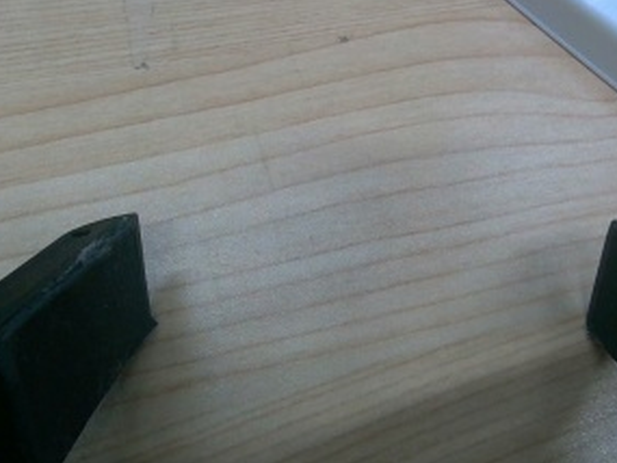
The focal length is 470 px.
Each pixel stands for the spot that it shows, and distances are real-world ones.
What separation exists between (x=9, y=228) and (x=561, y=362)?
12.1 cm

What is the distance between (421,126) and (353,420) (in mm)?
70

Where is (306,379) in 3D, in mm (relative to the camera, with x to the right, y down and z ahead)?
(0, 29, 92)

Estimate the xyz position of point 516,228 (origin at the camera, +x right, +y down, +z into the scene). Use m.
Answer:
(0.047, -0.001, 0.104)

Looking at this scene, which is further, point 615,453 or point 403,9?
point 403,9

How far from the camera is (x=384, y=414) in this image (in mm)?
89

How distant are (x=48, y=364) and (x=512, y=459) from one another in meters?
0.079

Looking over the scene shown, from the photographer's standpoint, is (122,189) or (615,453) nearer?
(615,453)

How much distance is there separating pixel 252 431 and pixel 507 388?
0.163 ft

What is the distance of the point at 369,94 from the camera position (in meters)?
0.121

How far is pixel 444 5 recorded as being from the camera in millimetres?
133

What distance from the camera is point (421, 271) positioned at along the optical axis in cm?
10.1

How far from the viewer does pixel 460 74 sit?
12.3 centimetres

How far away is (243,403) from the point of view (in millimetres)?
91

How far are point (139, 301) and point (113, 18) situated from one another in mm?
92

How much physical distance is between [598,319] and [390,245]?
0.042 metres

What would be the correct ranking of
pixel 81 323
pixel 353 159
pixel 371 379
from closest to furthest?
1. pixel 81 323
2. pixel 371 379
3. pixel 353 159

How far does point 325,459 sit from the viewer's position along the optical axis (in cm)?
8.6

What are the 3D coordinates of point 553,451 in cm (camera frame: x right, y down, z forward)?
(4.5, 4.1, 8.6)

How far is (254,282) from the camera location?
0.101 metres

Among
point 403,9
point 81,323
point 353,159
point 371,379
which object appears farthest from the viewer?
point 403,9

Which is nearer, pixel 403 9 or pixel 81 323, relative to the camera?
pixel 81 323

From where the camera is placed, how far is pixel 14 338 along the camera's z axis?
2.28 inches
